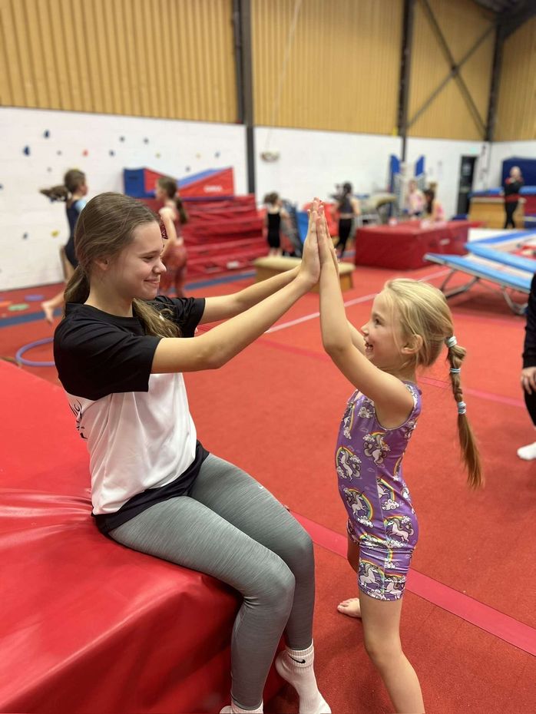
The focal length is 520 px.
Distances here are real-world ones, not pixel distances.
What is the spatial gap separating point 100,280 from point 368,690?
1464 millimetres

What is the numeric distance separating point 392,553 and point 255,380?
276 cm

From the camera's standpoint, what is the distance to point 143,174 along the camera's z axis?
8039 mm

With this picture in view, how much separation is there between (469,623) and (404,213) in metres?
12.6

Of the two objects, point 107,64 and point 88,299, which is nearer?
point 88,299

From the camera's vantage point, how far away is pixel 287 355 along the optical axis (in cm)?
465

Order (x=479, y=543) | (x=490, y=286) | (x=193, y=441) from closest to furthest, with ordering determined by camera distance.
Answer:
(x=193, y=441), (x=479, y=543), (x=490, y=286)

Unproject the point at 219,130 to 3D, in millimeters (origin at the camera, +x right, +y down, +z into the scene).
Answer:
(-902, -4182, 9594)

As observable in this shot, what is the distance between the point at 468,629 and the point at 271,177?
10.2 metres

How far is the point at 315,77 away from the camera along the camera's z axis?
1124 cm

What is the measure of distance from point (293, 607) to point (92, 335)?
925 mm

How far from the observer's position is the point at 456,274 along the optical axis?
8.59m

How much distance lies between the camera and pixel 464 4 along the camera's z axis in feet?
49.3

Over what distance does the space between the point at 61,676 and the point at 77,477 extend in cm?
84

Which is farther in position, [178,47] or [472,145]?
[472,145]

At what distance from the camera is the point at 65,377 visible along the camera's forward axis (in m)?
1.29

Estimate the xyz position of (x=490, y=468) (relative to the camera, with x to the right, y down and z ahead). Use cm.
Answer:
(122, 61, 285)

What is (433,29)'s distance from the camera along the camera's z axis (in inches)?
560

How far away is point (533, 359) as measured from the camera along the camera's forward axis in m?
2.59

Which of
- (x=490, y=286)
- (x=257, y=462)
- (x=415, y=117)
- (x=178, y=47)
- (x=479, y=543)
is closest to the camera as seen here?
(x=479, y=543)

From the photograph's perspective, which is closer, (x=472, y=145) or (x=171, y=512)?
(x=171, y=512)

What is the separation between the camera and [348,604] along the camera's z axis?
1900mm

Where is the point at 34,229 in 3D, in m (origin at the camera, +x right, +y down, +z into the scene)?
(-3.42, -1.88, 7.61)
